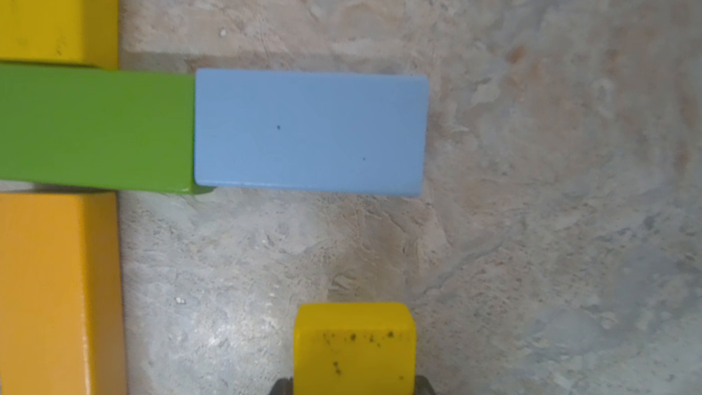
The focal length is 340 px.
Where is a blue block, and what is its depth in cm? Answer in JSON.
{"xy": [309, 131], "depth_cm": 9.0}
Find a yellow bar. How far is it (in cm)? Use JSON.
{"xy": [354, 349], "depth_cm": 8.2}
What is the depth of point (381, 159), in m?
0.09
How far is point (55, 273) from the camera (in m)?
0.10
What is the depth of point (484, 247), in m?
0.10
